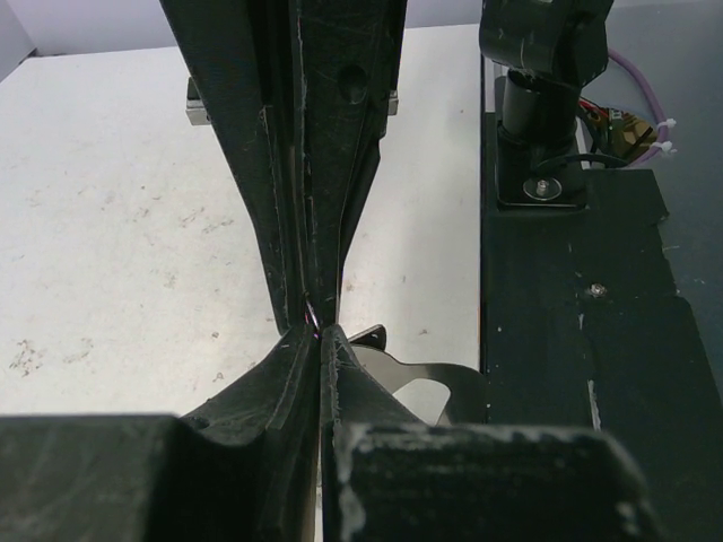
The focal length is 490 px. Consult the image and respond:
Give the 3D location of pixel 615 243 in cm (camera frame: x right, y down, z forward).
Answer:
(19.3, -2.1, 38.1)

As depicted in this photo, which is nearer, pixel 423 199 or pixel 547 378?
pixel 547 378

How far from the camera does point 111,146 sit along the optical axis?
1.825 ft

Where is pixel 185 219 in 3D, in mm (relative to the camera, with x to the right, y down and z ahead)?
(-167, -49, 458)

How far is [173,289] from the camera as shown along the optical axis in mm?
402

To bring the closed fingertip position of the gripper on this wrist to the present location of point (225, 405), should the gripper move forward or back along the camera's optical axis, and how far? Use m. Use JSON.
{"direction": "back", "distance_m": 0.067}

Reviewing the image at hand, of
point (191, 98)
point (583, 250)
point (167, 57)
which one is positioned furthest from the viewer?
point (167, 57)

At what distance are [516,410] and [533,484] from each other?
0.298 metres

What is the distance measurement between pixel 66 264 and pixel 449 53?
1.585 feet

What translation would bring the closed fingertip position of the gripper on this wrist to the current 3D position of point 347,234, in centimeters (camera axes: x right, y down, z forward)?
(0.8, -3.0, 0.4)

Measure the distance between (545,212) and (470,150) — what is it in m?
0.103

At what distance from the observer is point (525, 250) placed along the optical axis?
0.387 meters

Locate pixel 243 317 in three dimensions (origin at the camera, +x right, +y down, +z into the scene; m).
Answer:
(-0.092, 0.036, 0.375)

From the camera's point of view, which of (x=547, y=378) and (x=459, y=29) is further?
(x=459, y=29)

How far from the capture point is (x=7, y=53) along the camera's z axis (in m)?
0.756

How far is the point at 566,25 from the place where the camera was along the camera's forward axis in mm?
350

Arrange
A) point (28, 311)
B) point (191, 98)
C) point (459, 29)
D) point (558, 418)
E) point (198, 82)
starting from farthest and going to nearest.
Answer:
1. point (459, 29)
2. point (28, 311)
3. point (558, 418)
4. point (191, 98)
5. point (198, 82)

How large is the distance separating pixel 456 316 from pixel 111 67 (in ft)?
2.101

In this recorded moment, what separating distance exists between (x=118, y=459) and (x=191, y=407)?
328 mm

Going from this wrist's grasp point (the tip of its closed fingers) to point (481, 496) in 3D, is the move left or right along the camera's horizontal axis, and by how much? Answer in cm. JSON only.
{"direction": "right", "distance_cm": 2.0}

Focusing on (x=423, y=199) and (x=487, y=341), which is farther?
(x=423, y=199)

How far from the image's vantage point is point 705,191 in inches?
15.93

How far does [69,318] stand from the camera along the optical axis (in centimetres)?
39.4

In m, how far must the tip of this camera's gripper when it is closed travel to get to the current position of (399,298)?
0.226

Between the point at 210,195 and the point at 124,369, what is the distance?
19.2 centimetres

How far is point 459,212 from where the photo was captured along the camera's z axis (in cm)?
42.1

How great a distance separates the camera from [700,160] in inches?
16.83
